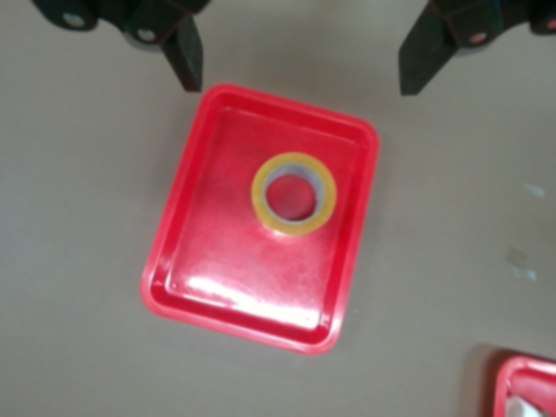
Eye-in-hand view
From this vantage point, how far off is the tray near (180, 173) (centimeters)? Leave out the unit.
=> 46.6
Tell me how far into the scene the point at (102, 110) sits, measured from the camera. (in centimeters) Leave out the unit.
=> 49.7
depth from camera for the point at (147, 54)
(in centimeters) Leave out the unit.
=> 51.8
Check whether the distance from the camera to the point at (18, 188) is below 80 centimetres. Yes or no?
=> yes
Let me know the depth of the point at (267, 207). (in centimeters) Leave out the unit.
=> 44.7
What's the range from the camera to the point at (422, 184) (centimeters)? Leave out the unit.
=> 50.7
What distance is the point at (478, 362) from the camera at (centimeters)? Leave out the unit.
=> 46.3
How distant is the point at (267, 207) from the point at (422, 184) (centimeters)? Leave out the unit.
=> 24.3
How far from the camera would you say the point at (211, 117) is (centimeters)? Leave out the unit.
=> 49.3
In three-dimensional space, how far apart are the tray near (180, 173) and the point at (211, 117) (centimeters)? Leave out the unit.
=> 9.5
